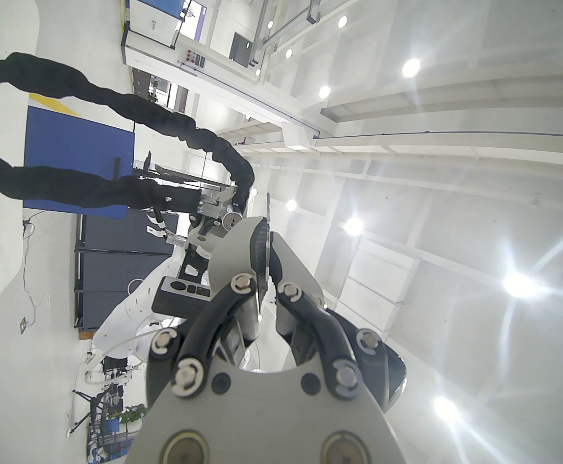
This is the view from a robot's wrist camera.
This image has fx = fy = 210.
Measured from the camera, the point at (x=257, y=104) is 10 ft away.
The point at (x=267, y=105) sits 11 ft from the camera.
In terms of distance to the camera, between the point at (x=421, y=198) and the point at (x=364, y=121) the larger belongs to the point at (x=364, y=121).
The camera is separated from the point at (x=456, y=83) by 7 ft.
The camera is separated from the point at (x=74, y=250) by 7 ft.
